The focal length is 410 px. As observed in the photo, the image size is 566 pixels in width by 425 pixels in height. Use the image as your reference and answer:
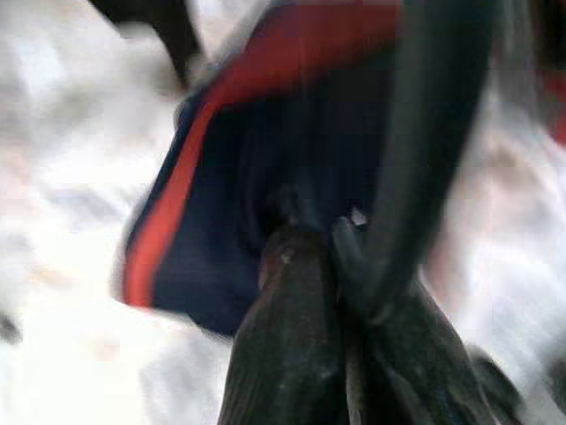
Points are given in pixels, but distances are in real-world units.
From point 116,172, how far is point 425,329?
3.111 ft

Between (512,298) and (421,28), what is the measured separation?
2.747 ft

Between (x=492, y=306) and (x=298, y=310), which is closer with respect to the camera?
(x=298, y=310)

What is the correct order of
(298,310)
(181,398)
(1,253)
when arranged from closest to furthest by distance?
(298,310) < (181,398) < (1,253)

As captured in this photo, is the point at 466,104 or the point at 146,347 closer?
the point at 466,104

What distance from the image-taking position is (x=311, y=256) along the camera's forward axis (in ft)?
0.24

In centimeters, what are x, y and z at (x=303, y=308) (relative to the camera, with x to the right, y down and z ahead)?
(0.3, 1.5, 6.2)

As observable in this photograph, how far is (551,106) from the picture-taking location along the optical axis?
2.948ft

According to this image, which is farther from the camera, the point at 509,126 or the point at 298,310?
the point at 509,126

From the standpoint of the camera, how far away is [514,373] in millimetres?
698

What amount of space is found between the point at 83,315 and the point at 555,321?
0.91 m

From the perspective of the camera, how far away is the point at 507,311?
0.75m

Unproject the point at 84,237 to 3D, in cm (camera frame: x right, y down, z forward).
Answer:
(-41.3, 5.2, 86.8)

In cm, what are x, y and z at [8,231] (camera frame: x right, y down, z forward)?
(-57.6, 4.0, 88.1)

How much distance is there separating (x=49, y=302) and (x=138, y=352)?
219mm

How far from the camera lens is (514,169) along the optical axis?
0.88 meters

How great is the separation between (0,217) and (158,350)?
46.1cm

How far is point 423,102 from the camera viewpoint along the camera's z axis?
0.08 m

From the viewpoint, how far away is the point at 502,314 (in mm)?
752

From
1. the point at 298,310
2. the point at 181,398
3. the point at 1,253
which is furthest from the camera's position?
the point at 1,253

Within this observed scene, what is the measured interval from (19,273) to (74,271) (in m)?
0.11

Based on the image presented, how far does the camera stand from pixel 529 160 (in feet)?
2.92

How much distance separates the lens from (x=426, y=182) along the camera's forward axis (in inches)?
3.07
